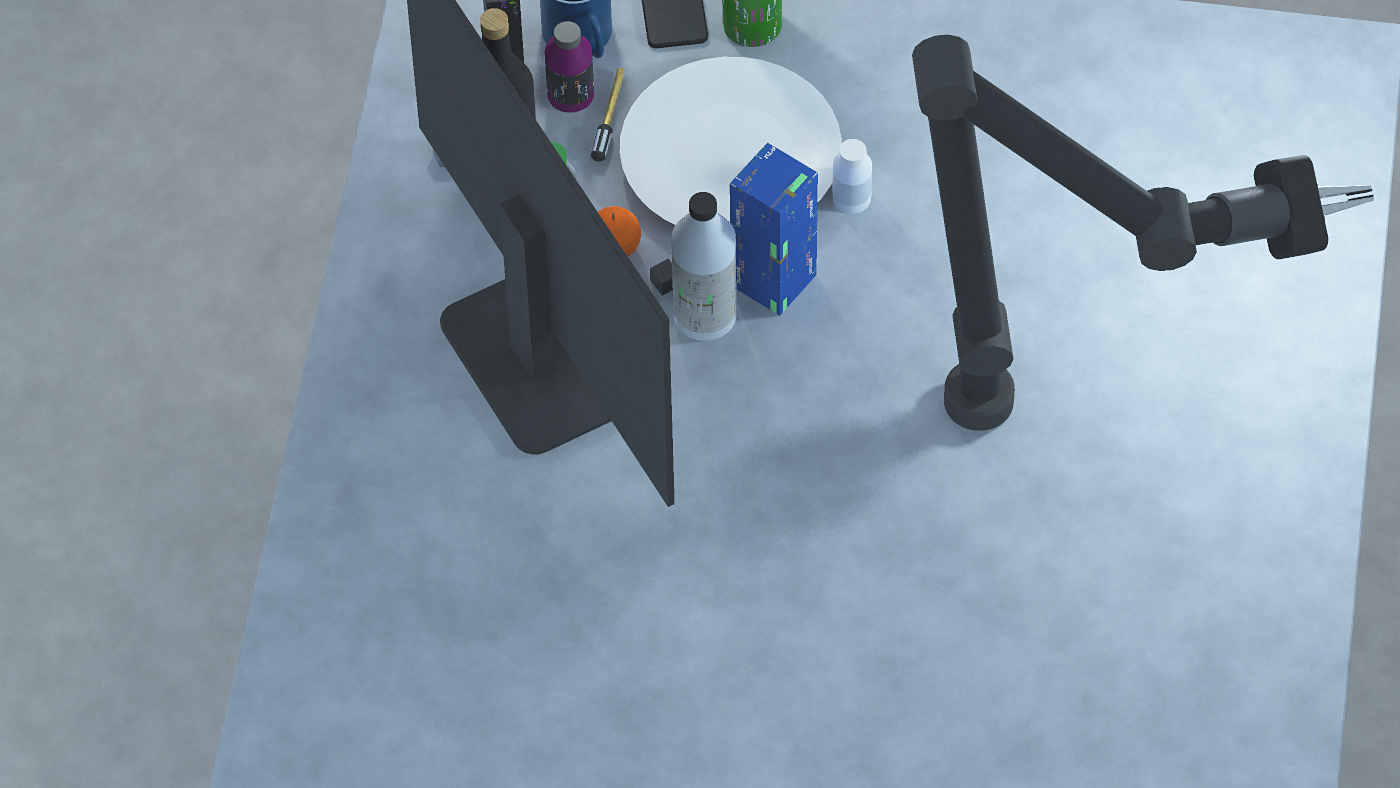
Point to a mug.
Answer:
[583,16]

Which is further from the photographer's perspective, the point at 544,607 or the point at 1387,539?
the point at 1387,539

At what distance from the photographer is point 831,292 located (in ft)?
18.581

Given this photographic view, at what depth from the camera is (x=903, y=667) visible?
5401 millimetres

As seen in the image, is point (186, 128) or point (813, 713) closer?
point (813, 713)

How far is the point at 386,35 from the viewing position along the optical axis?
5865 millimetres

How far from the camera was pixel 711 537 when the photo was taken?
18.016ft

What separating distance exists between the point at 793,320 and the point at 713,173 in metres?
0.216

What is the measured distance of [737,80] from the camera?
580.8 cm

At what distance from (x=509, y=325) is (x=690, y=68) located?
421 millimetres

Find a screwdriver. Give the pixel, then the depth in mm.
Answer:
(605, 128), 5768 mm

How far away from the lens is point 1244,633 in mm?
5418

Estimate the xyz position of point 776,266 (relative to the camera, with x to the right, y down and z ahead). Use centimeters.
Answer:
(8.3, -13.9, 557.0)

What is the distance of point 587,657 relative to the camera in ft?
17.755

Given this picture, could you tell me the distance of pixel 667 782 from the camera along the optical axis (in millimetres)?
5328

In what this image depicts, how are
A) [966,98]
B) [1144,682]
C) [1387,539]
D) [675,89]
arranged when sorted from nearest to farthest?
[966,98]
[1144,682]
[675,89]
[1387,539]

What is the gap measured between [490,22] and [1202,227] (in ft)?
2.757

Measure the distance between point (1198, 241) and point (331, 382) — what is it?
102.0 centimetres

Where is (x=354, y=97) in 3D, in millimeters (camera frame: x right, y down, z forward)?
(-461, -396, 6811)
